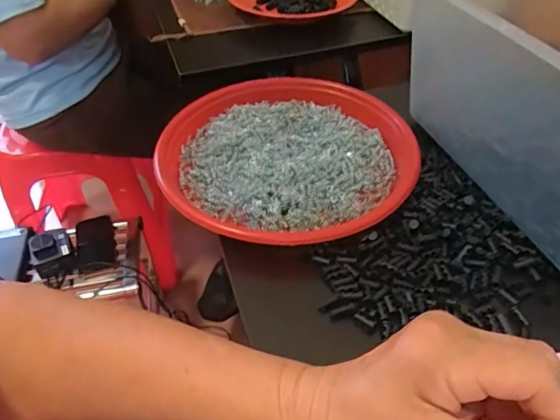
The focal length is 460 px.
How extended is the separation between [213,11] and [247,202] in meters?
0.465

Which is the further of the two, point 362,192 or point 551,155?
point 362,192

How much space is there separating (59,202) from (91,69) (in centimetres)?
77.0

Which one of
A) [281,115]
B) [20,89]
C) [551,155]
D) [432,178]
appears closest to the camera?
[551,155]

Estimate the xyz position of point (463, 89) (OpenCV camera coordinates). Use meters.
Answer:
(0.166, -0.109, 0.415)

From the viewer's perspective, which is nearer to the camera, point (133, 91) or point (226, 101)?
point (226, 101)

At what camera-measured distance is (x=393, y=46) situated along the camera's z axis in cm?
68.2

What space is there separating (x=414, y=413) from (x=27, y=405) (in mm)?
215

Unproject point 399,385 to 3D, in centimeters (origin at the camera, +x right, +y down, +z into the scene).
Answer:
(5.2, 7.7, 20.1)

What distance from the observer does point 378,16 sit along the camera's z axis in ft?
2.366

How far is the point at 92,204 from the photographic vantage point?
1.548 meters

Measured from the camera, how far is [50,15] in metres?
0.690

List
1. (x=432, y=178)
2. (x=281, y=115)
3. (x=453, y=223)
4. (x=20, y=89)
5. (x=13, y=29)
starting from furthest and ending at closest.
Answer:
(x=20, y=89) > (x=13, y=29) > (x=281, y=115) > (x=432, y=178) > (x=453, y=223)

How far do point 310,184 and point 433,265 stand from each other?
12.1 cm

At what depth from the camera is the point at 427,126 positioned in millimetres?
471

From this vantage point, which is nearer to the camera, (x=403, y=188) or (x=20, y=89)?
(x=403, y=188)

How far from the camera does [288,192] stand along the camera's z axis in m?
0.397

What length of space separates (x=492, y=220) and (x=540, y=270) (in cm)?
5.5

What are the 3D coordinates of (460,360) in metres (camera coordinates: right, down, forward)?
(0.077, 0.065, 0.197)

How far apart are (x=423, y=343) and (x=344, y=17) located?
61.8cm

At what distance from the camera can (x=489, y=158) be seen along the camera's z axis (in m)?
0.382

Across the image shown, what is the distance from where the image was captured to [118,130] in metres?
0.952

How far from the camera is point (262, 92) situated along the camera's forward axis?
0.522 metres
